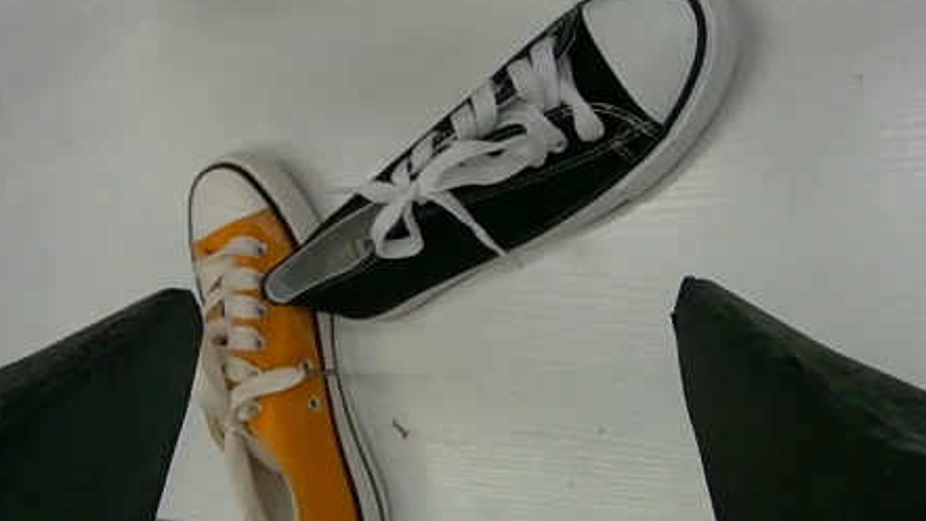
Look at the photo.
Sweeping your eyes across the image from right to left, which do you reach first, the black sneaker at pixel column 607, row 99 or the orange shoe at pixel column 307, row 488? The black sneaker.
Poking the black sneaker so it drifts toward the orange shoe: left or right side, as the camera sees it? Right.
